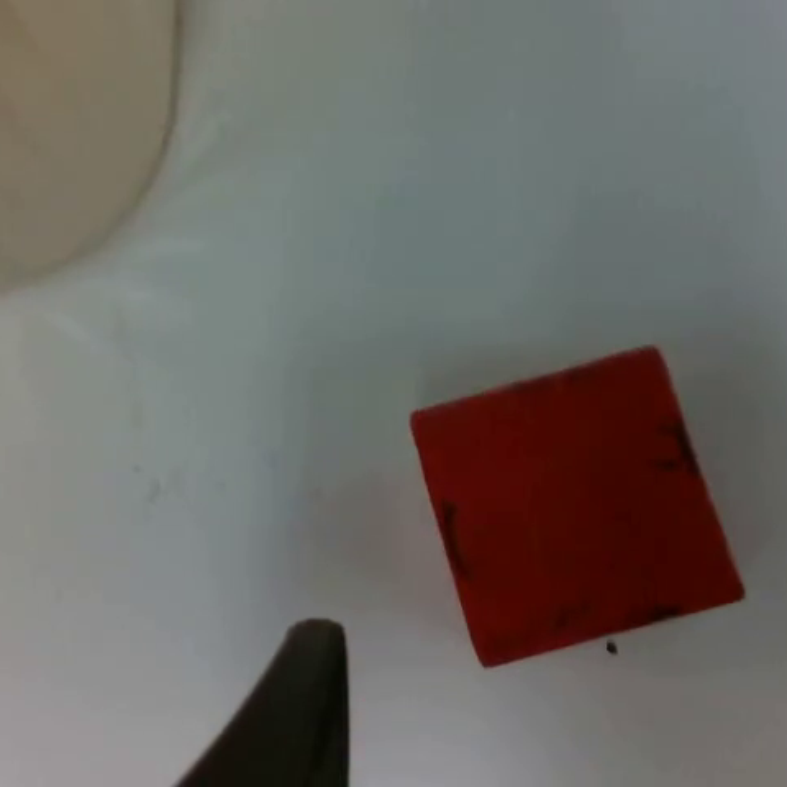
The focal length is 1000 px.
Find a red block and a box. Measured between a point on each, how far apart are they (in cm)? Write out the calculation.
Red block: at (573, 500), depth ≈ 18.3 cm
Box: at (5, 138), depth ≈ 19.2 cm
Offset in the image plane ≈ 12.7 cm
Depth offset = 19.2 - 18.3 = 0.9 cm
Distance = sqrt(offset in the image plane^2 + depth offset^2) = sqrt(12.7^2 + 0.9^2) = 12.7 cm
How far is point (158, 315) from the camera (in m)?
0.254
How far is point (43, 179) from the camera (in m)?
0.214
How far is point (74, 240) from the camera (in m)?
0.249
